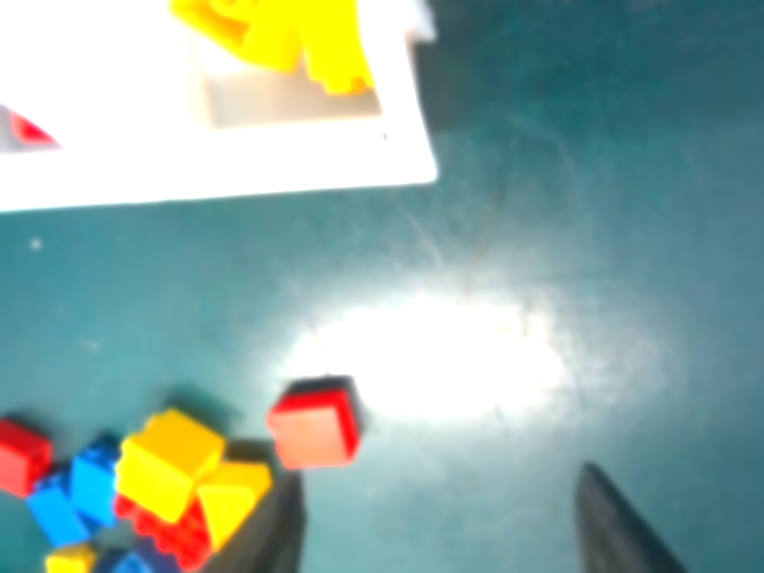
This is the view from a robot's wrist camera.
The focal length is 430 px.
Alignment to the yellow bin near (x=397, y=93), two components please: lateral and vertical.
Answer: Lining the jaws up with the yellow bin near (x=397, y=93) requires a translation of 8 millimeters to the left and 69 millimeters up.
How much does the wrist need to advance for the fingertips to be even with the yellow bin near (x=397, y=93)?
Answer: The yellow bin near (x=397, y=93) lies ahead of the gripper tips, along the gripper axis, by 74 millimeters.
